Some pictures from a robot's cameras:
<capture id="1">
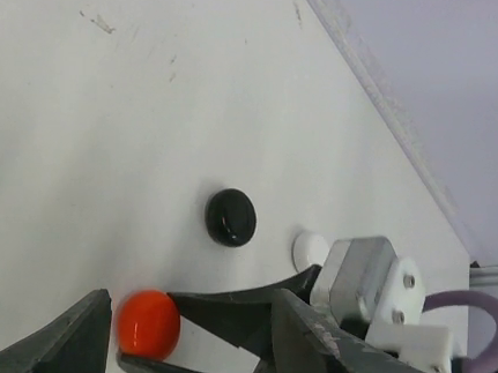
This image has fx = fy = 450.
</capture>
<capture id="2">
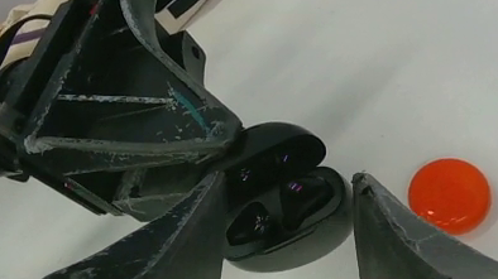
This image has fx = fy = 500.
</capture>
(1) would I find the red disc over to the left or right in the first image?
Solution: Left
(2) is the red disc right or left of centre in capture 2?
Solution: Right
